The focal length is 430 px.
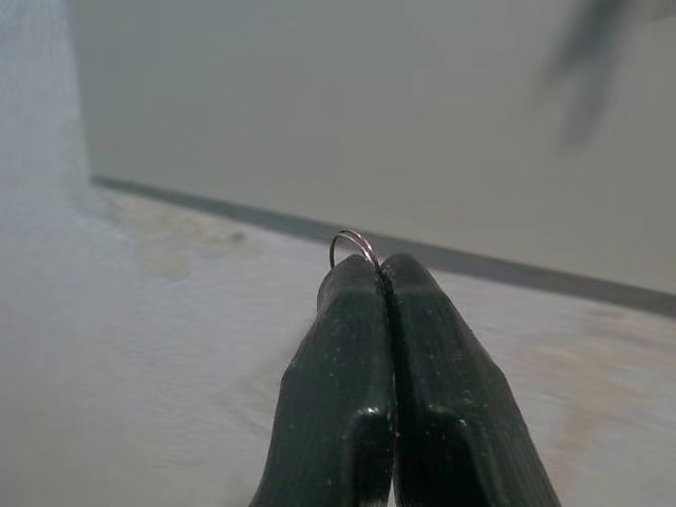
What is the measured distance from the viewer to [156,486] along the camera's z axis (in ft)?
1.066

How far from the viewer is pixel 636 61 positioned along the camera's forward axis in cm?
14.3

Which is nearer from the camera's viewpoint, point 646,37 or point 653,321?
point 646,37

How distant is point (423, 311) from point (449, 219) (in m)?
0.118

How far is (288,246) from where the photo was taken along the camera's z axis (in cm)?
21.4

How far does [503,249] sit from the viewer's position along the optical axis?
180mm

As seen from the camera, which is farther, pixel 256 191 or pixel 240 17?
pixel 256 191

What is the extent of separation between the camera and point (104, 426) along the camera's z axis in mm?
322

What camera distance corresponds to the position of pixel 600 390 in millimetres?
192

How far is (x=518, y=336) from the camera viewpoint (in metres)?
0.194

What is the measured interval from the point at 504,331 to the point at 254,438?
172 mm

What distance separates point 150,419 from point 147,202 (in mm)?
162

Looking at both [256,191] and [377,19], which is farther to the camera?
[256,191]

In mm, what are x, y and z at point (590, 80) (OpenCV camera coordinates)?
(88, -59, 149)

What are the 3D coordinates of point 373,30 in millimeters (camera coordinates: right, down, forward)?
(14, -85, 165)

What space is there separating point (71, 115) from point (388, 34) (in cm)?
17.7

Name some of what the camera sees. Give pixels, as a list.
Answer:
- thin key ring [353, 245]

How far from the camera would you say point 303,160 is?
0.194 metres
